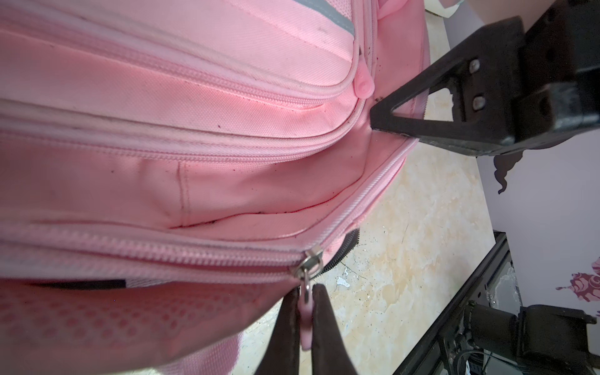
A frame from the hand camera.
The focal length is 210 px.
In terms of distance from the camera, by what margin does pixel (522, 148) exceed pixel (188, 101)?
Approx. 3 cm.
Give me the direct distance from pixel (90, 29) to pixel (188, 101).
Approx. 3 cm.
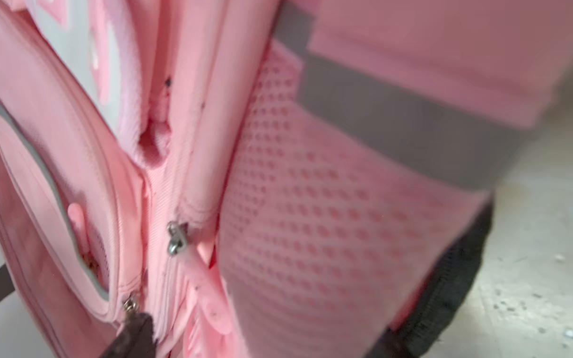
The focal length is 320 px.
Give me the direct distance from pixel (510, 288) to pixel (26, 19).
Approx. 25 cm.
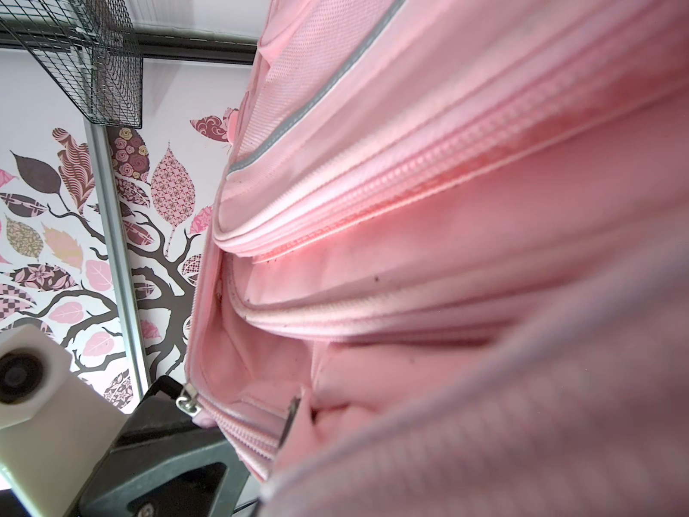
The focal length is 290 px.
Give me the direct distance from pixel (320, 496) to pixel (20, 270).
Approx. 76 cm.
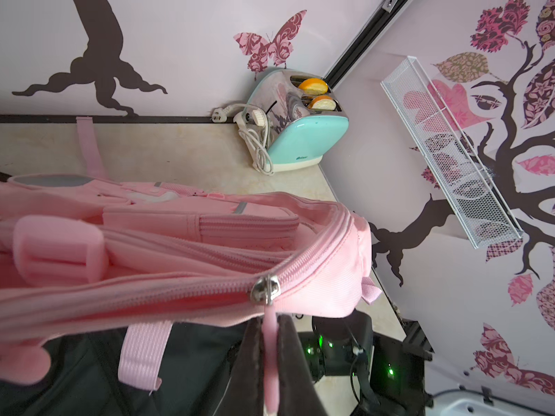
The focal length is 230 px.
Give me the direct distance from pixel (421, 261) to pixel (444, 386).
Approx. 47 cm.
